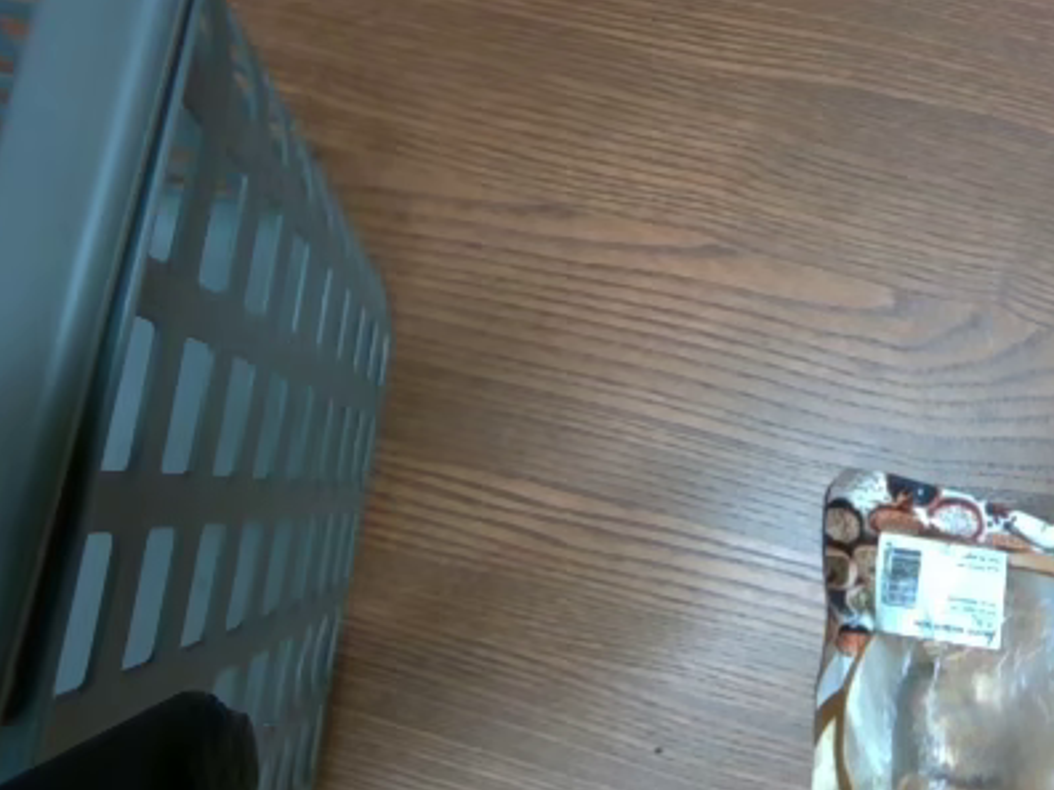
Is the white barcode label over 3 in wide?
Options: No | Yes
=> No
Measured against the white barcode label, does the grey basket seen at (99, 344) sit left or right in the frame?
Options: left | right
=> left
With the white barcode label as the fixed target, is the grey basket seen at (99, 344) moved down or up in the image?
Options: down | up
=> down
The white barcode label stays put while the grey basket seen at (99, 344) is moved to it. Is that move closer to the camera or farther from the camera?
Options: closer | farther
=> farther
